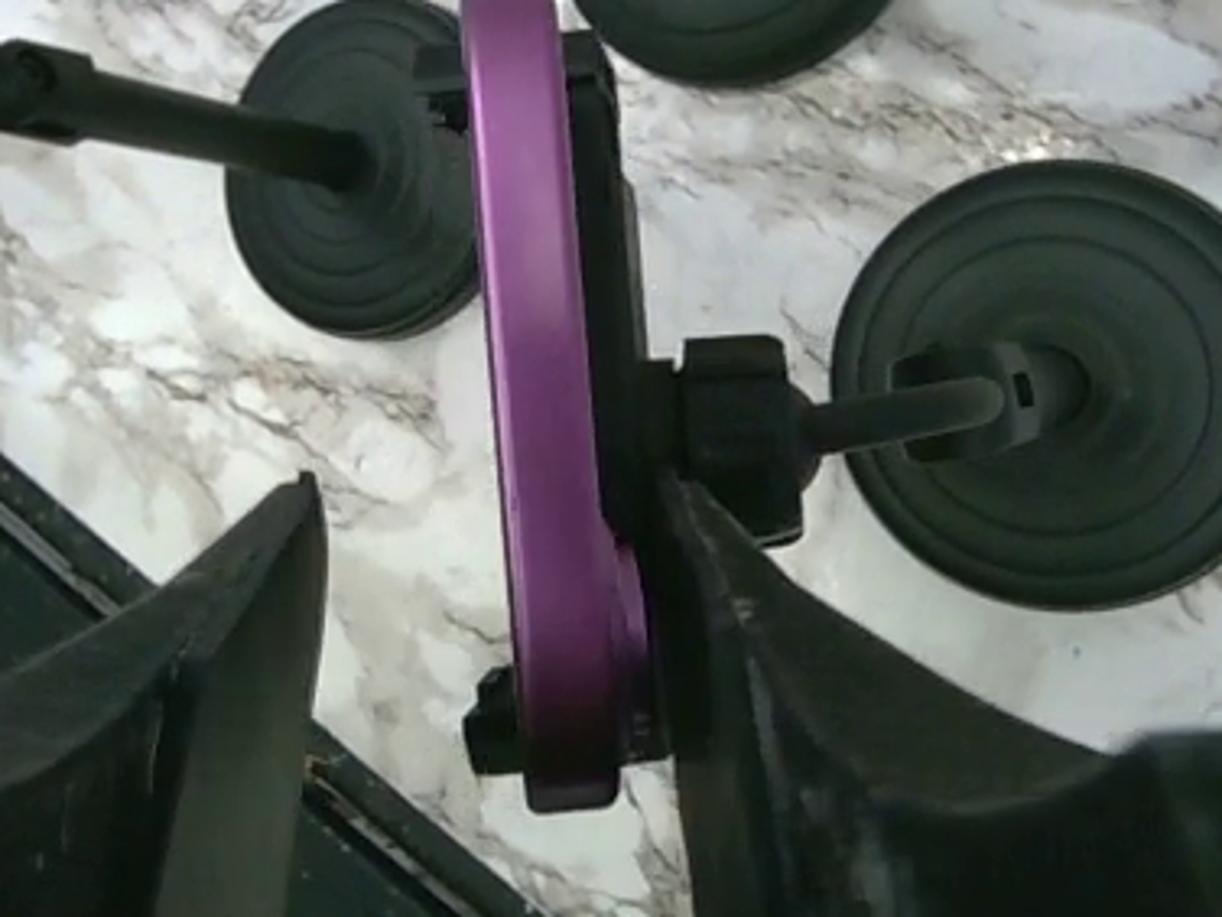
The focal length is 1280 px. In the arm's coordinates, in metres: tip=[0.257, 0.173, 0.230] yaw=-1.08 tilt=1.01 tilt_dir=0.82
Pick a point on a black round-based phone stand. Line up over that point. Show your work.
Black round-based phone stand: pixel (1090, 261)
Spot straight below the gripper: (887, 446)
Error right in the image ≈ 0.051 m
Error up in the image ≈ 0.045 m
Image right, in the arm's axes = (cos(yaw), sin(yaw)) = (cos(-1.08), sin(-1.08)) = (0.471, -0.882)
Image up, in the arm's axes = (-sin(yaw), cos(yaw)) = (0.882, 0.471)
Move = error right * image right + error up * image up = 0.051 * (0.471, -0.882) + 0.045 * (0.882, 0.471) = (0.064, -0.024) m
Goal = tip + move = (0.257, 0.173) + (0.064, -0.024) = (0.321, 0.149) m
Distance to move = sqrt(0.064^2 + (-0.024)^2) = 0.068 m
Lined up before the move (within 0.02 m)? 0.068 >= 0.02, so no
